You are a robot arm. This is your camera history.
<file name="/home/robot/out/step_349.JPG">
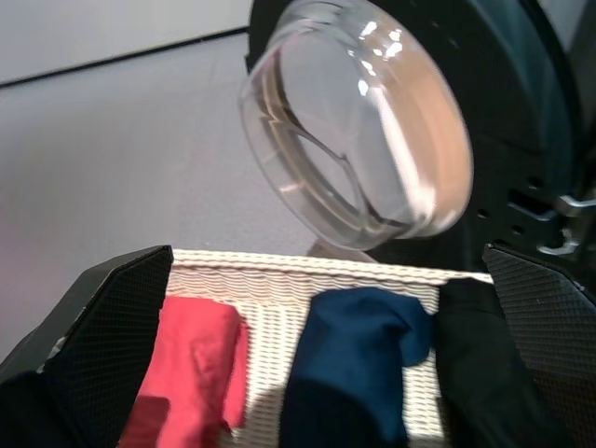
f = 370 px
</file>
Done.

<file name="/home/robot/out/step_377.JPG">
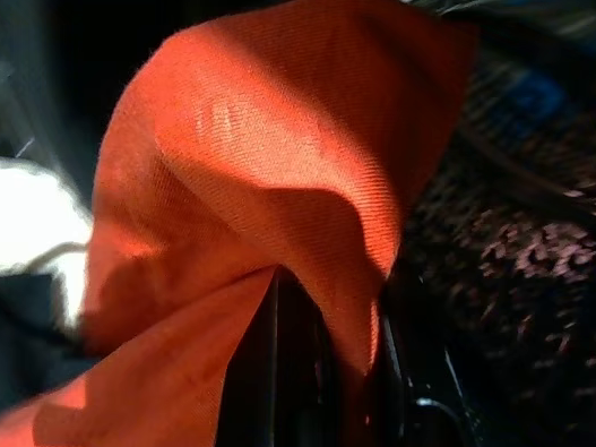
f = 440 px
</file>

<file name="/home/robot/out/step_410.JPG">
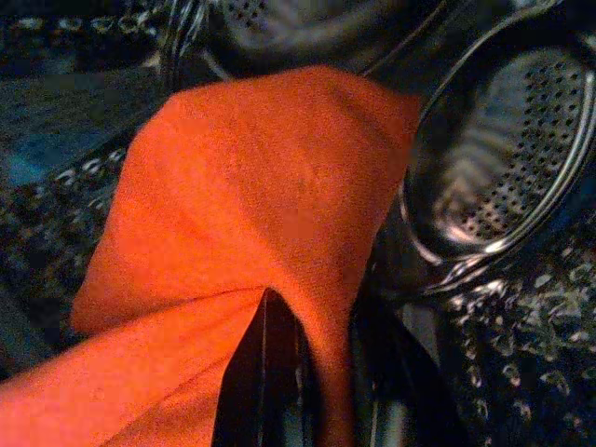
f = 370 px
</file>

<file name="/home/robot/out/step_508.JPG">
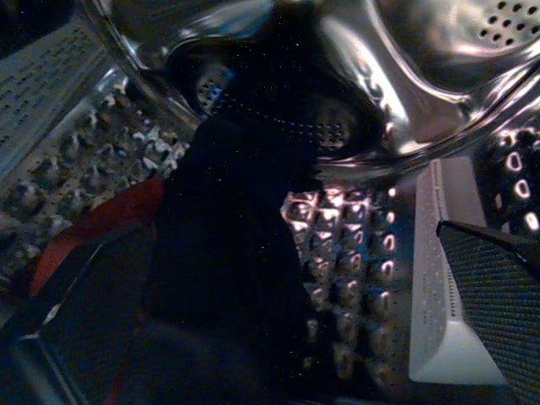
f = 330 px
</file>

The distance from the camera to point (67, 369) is 6.0 cm.
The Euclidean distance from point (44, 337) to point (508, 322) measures 9.2 cm.
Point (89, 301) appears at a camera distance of 7.0 cm.
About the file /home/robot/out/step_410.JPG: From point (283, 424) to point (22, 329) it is 18.8 cm.
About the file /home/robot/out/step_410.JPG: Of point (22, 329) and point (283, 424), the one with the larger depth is point (22, 329).
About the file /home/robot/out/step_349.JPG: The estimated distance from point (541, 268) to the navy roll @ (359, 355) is 28.2 cm.
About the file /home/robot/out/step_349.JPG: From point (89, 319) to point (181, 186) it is 112.3 cm.
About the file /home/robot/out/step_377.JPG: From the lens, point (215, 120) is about 9.3 cm away.
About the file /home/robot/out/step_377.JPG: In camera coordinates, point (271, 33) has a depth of 9.1 cm.
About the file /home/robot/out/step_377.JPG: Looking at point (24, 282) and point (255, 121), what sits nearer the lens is point (255, 121).
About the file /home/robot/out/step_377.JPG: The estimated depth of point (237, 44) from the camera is 9.2 cm.
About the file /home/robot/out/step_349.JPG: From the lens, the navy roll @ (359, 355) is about 34.1 cm away.
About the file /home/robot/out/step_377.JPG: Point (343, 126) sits 9.0 cm from the camera.
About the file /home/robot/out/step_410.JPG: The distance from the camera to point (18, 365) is 18.3 cm.
